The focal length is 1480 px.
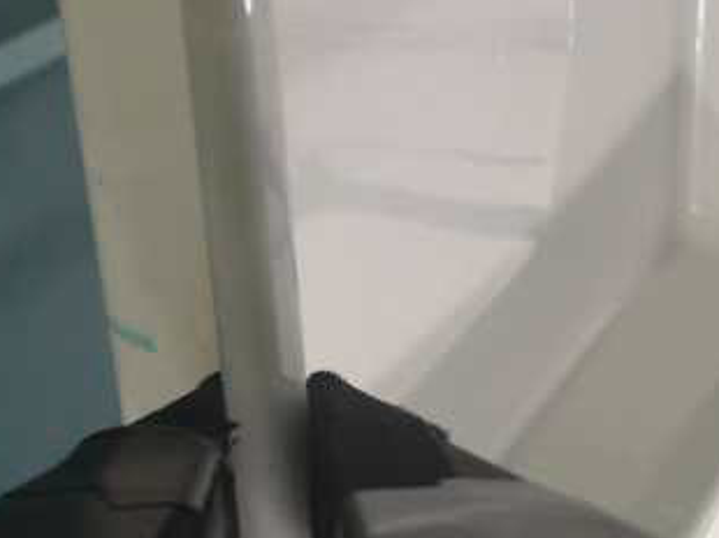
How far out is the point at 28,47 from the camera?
0.418m

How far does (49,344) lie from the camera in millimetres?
435

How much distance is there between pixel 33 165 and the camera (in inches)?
16.74

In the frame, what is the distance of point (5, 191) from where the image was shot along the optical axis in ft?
1.368

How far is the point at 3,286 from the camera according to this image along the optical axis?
0.421m
